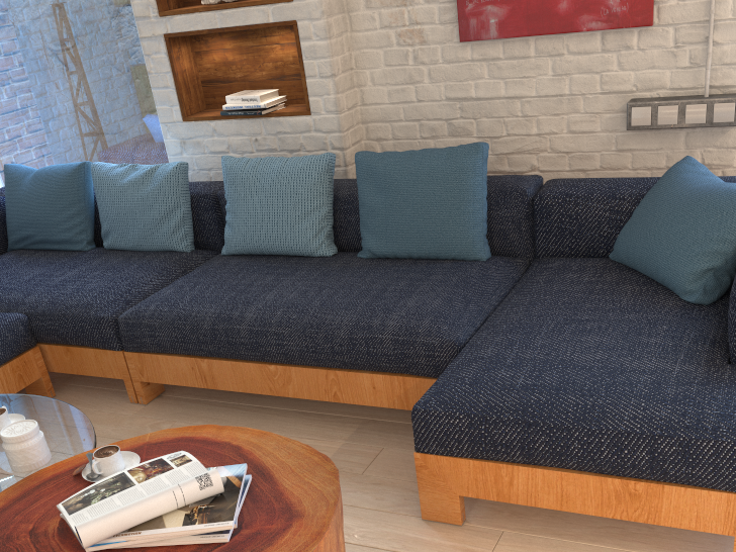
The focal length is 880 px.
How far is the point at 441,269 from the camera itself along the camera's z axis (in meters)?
3.31

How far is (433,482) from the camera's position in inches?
97.7

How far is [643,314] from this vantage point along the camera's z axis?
270cm

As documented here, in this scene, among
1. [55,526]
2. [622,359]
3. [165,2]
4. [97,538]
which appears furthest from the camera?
[165,2]

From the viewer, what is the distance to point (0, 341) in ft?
11.5

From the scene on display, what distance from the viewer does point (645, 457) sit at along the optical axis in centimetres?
214

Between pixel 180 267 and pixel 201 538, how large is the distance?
219cm

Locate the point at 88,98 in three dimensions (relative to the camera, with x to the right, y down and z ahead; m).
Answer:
(-1.45, -0.90, 4.84)

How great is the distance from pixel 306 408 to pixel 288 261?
650mm

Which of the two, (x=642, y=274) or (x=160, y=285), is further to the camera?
(x=160, y=285)

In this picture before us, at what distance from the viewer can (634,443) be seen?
216 centimetres

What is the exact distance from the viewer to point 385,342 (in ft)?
9.60

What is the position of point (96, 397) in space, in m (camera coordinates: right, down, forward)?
(-1.14, 0.51, 3.69)

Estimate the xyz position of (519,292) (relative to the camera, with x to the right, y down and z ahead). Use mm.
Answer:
(522, 59, 3083)

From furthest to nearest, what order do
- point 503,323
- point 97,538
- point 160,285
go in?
point 160,285, point 503,323, point 97,538

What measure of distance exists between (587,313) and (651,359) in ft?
1.23

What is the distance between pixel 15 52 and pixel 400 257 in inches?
105

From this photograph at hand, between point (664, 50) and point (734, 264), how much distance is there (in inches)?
41.6

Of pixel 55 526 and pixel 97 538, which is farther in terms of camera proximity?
pixel 55 526

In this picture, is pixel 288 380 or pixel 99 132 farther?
pixel 99 132

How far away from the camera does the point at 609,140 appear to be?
364 cm

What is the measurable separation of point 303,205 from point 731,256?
166 cm

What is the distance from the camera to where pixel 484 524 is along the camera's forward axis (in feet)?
8.17
